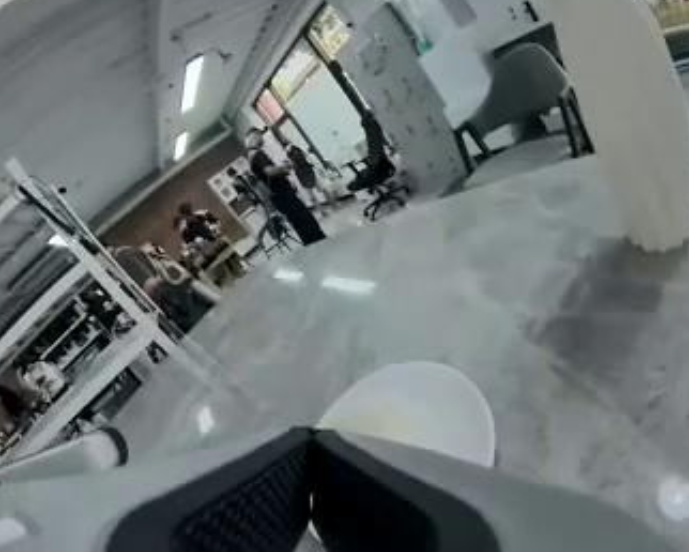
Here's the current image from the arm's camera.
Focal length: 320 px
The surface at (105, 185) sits 3.951 m from the camera.
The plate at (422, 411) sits 0.239 m from the camera.
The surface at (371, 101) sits 3.233 m from the camera.
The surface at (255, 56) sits 4.265 m from the camera.
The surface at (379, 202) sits 3.956 m from the camera.
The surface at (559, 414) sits 0.174 m from the camera.
